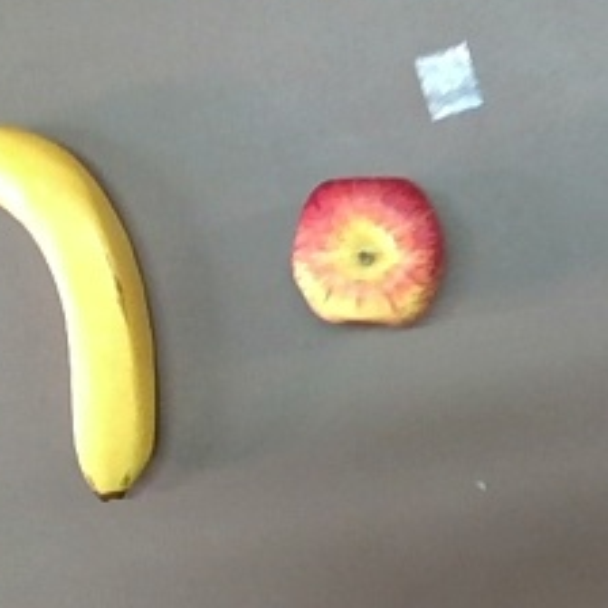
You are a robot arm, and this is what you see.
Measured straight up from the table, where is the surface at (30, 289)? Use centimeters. about 0.0 centimetres
